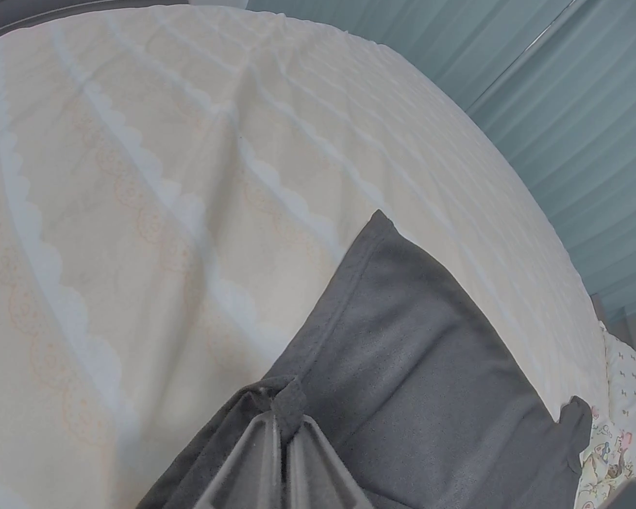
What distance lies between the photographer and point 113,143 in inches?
5.02

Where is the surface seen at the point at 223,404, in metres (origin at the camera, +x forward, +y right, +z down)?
(0.093, -0.041, 0.065)

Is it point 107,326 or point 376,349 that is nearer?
point 107,326

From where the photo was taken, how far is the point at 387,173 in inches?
10.08

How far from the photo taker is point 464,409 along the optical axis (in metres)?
0.149

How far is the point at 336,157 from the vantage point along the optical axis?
224 mm

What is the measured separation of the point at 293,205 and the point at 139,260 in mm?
102

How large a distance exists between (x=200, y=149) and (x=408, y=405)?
209 millimetres

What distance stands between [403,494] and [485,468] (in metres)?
0.088

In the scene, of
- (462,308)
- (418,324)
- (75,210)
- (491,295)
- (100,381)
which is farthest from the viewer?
(491,295)

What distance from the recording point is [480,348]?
192 mm

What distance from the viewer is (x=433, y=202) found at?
10.93 inches

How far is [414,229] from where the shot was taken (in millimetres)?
228

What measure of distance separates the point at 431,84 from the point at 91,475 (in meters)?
1.267

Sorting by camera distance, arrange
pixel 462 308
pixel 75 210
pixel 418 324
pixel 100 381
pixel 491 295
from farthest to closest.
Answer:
1. pixel 491 295
2. pixel 462 308
3. pixel 418 324
4. pixel 75 210
5. pixel 100 381

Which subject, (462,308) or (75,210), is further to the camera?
(462,308)

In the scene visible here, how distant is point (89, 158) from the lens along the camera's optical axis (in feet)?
0.375

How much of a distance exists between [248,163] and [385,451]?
20.1cm

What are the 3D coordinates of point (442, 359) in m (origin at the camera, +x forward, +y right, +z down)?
(0.163, 0.091, 0.072)

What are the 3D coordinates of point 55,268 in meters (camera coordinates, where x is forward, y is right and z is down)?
(0.081, -0.123, 0.002)

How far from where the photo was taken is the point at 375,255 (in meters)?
0.174

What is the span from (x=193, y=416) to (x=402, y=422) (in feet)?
0.376
